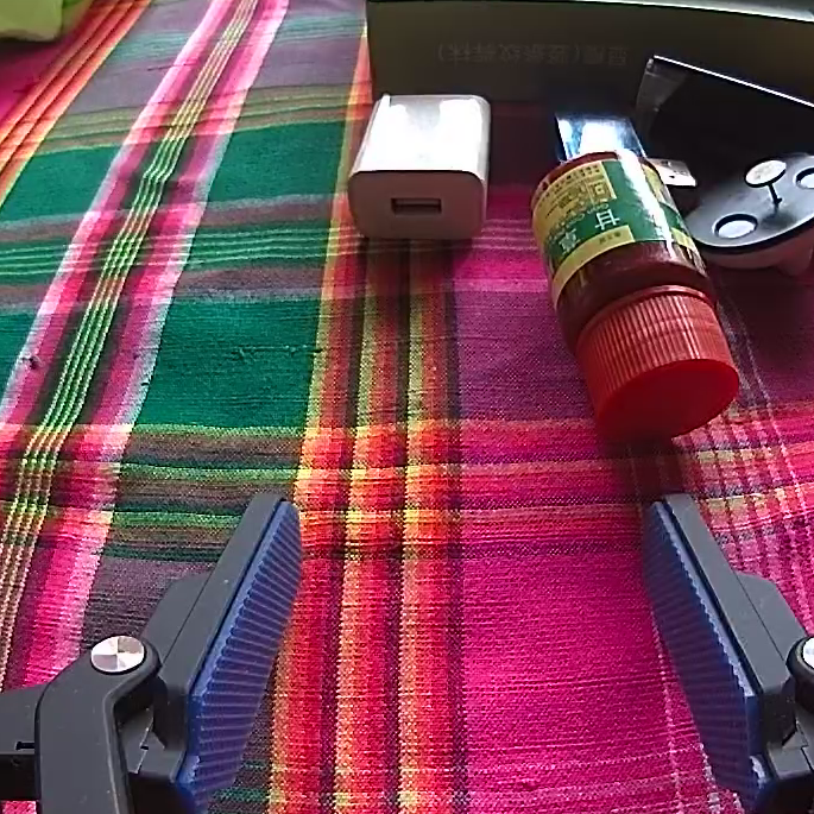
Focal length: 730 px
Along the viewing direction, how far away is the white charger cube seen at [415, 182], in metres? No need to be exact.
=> Measured from the camera, the white charger cube seen at [415, 182] is 0.17 m away.
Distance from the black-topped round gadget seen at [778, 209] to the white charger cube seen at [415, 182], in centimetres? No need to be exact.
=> The direct distance between the white charger cube seen at [415, 182] and the black-topped round gadget seen at [778, 209] works out to 9 cm.
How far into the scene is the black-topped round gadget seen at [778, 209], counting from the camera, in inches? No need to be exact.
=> In this image, the depth of the black-topped round gadget seen at [778, 209] is roughly 6 in.
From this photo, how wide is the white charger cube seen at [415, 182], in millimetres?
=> To fit around the white charger cube seen at [415, 182], the fingers should spread 32 mm.
